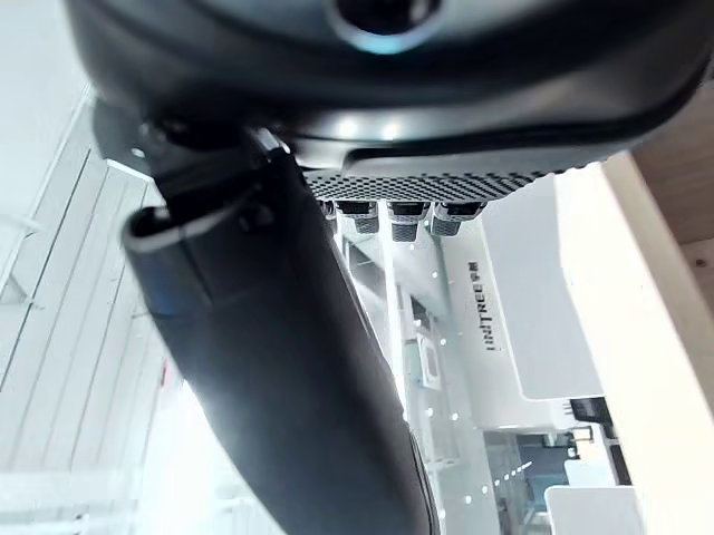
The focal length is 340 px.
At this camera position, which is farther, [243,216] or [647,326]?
[647,326]

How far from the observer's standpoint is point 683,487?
24.0cm

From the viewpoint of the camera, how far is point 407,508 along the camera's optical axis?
6.9 centimetres

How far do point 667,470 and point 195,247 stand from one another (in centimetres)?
39.1

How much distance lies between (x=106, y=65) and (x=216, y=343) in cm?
4.2

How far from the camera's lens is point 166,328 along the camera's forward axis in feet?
0.18

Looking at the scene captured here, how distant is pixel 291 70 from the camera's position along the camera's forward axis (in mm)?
44

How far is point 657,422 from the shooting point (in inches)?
10.66

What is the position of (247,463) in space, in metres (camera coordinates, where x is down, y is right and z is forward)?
(0.034, -0.021, 0.060)

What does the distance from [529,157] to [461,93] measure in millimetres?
21

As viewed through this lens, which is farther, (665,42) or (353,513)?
(353,513)

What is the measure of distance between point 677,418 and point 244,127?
310mm

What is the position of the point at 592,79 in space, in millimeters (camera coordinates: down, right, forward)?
(-26, 31, 46)

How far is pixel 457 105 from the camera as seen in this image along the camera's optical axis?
0.05 metres

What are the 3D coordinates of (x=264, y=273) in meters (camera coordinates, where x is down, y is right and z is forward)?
(0.000, -0.015, 0.052)

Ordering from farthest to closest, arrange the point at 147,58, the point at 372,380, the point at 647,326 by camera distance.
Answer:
the point at 647,326 > the point at 372,380 > the point at 147,58

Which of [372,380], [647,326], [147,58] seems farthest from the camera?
[647,326]

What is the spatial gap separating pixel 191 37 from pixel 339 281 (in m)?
0.04

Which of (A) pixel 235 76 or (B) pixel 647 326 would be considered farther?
(B) pixel 647 326

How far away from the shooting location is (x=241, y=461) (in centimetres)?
6.0

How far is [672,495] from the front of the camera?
0.888 ft

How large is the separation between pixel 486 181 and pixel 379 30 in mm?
42

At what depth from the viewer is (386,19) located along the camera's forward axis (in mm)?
41
